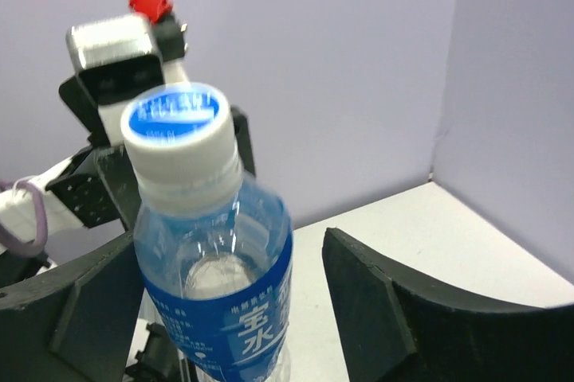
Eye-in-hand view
(1) For alignment with the blue label @ 181,109, would you move the gripper left or right?
Solution: left
(2) Tell me the distance from the viewpoint to the blue bottle. Report lengths in inches.
Solution: 4in
